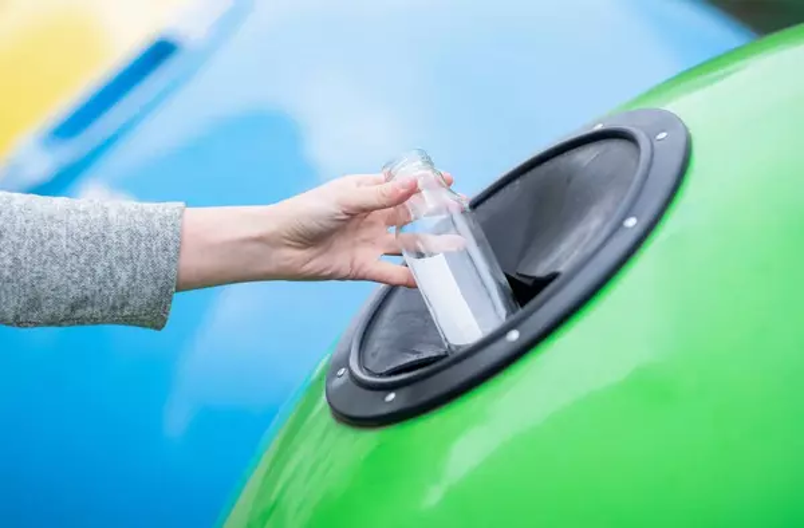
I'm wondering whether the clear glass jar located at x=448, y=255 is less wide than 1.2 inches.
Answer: No.
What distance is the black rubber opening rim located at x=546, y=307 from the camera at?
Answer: The camera sees the black rubber opening rim located at x=546, y=307 at a depth of 41.6 inches.
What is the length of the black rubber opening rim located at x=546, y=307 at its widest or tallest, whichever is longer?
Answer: From one end to the other, the black rubber opening rim located at x=546, y=307 is roughly 11.8 inches.
